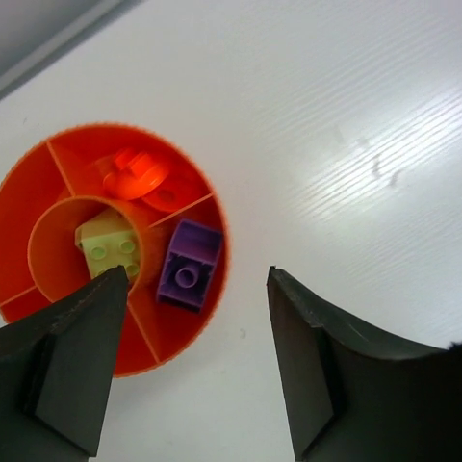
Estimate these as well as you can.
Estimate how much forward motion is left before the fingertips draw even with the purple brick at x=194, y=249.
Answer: 5.7 cm
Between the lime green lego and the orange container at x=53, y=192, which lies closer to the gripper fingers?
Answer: the lime green lego
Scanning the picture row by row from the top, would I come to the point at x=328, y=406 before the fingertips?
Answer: no
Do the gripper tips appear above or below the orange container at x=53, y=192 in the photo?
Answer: below
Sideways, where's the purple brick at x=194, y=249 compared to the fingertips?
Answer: left by 0.3 cm
